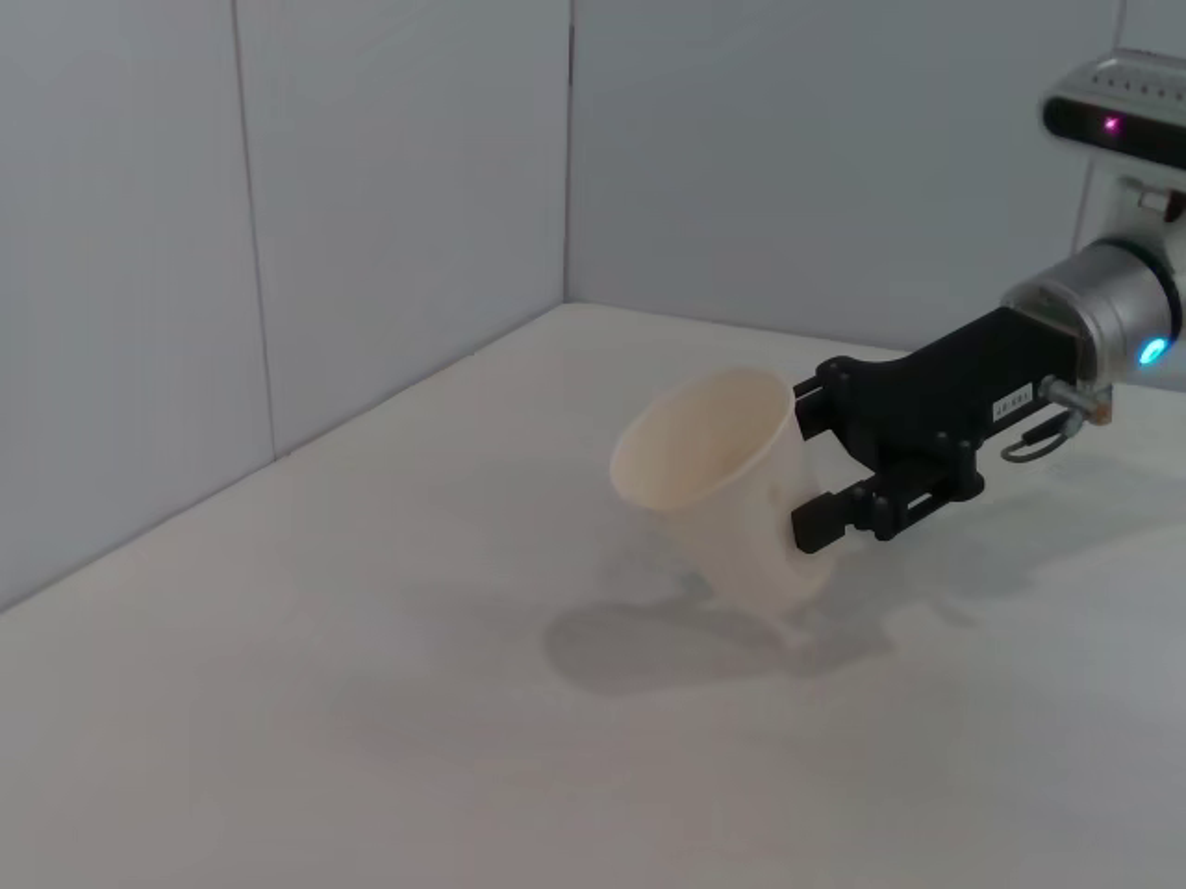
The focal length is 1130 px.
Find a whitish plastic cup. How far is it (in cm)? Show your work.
Position in the image: (714, 458)
Endpoints: (661, 398), (829, 569)
Apparent span = sqrt((829 - 661)^2 + (569 - 398)^2) = 240 px
Actual span: about 9.8 cm
Depth = focal length * actual span / apparent span = 1130 * 9.8 / 240 = 46.1 cm
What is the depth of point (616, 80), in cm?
84.8
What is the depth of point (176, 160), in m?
0.519
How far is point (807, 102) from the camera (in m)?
0.806
